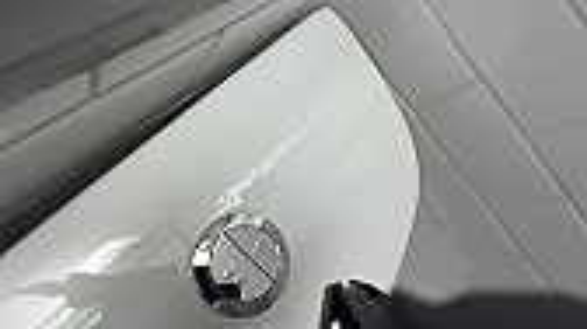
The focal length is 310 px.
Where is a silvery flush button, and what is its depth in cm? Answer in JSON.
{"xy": [242, 257], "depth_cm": 17.9}
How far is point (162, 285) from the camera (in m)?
0.157
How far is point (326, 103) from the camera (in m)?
0.242
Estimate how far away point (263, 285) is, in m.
0.180
